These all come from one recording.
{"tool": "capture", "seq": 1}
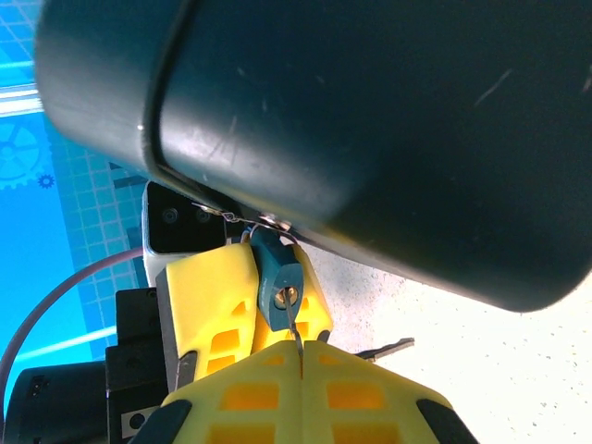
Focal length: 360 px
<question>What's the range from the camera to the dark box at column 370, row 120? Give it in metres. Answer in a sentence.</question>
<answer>Measured from the camera, the dark box at column 370, row 120 is 0.041 meters away.</answer>
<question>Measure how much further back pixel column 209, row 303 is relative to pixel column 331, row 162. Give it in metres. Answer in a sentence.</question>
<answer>Subtracting the depth of pixel column 331, row 162 from that of pixel column 209, row 303 gives 0.072 meters.</answer>
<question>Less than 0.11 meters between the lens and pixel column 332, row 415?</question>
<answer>yes</answer>
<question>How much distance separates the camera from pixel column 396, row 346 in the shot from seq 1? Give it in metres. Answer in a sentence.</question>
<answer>Pixel column 396, row 346 in the shot from seq 1 appears at a camera distance of 0.327 meters.</answer>
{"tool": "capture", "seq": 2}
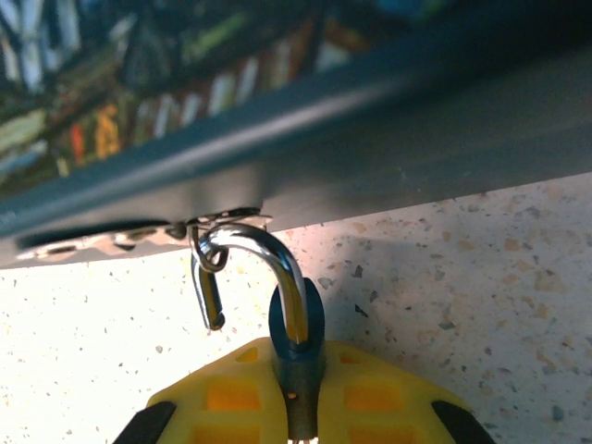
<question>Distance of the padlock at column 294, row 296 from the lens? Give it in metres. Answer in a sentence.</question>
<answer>The z-distance from the camera to the padlock at column 294, row 296 is 0.068 meters.</answer>
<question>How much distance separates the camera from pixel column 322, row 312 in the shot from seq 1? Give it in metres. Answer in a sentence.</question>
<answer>Pixel column 322, row 312 in the shot from seq 1 is at a depth of 0.131 meters.</answer>
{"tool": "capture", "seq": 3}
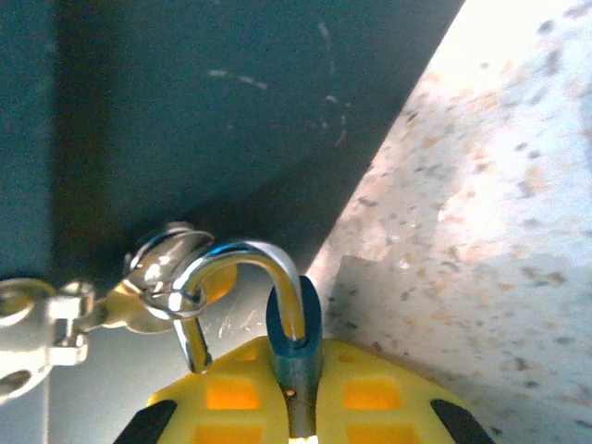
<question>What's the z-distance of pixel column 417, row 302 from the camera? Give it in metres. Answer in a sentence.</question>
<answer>The camera is separated from pixel column 417, row 302 by 0.075 meters.</answer>
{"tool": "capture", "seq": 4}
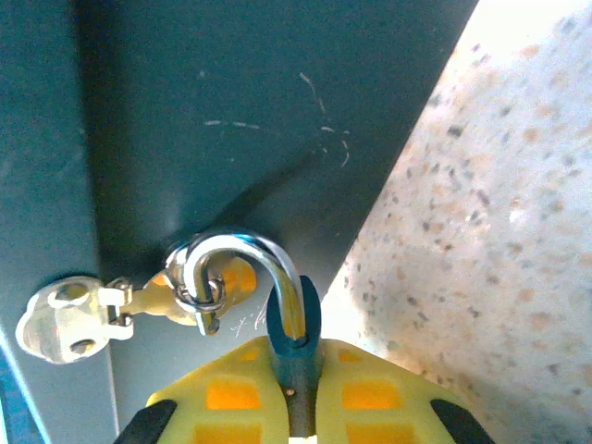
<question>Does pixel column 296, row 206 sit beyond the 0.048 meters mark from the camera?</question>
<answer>yes</answer>
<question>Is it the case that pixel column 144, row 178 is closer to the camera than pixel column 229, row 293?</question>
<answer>yes</answer>
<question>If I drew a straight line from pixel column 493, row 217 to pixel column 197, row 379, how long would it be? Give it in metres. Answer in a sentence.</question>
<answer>A string stretched from pixel column 493, row 217 to pixel column 197, row 379 would measure 0.063 meters.</answer>
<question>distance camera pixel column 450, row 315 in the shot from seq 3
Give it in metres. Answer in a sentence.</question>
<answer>The z-distance from the camera to pixel column 450, row 315 in the shot from seq 3 is 0.071 meters.</answer>
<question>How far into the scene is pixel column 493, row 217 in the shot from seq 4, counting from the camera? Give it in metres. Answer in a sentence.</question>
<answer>From the lens, pixel column 493, row 217 in the shot from seq 4 is about 0.063 meters away.</answer>
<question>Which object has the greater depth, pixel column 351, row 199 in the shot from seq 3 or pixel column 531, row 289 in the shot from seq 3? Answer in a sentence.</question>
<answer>Comparing pixel column 531, row 289 in the shot from seq 3 and pixel column 351, row 199 in the shot from seq 3, the more distant object is pixel column 351, row 199 in the shot from seq 3.</answer>
